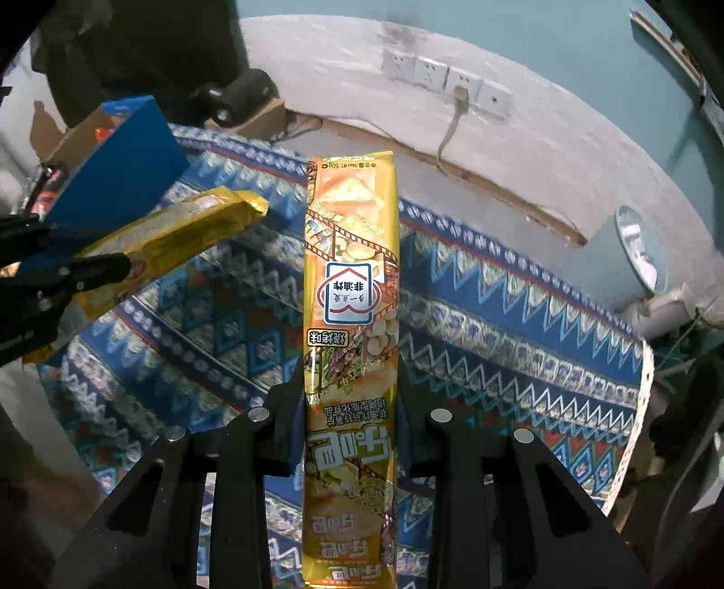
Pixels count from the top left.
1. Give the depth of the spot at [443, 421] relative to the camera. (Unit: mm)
74 mm
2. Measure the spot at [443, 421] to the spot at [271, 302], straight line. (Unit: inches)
7.3 in
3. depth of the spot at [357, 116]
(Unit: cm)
74.5 cm
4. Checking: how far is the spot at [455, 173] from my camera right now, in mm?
751 mm
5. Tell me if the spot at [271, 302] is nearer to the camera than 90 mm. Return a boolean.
false
